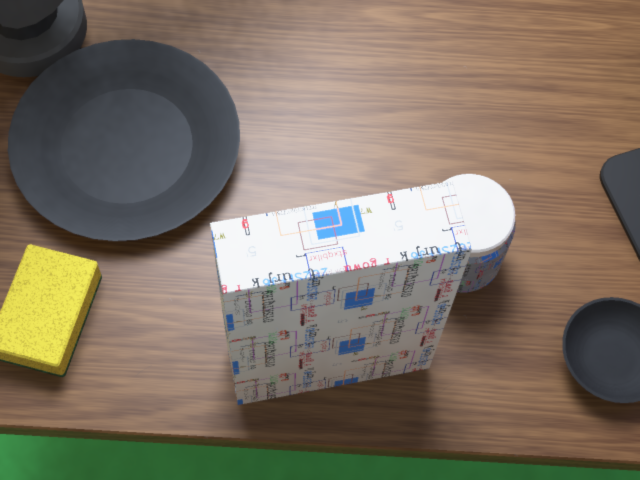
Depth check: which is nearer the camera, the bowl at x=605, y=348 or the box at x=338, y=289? box
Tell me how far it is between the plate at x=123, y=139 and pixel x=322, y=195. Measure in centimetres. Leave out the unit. 21.7
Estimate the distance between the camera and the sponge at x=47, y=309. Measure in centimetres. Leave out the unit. 109.3
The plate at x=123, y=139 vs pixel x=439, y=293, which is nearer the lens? pixel x=439, y=293
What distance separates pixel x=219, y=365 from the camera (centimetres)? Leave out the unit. 111.1
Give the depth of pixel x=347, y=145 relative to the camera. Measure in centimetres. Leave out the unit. 121.6
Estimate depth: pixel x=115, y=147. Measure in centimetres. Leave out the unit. 120.3
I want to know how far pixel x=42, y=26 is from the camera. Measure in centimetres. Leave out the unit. 121.4
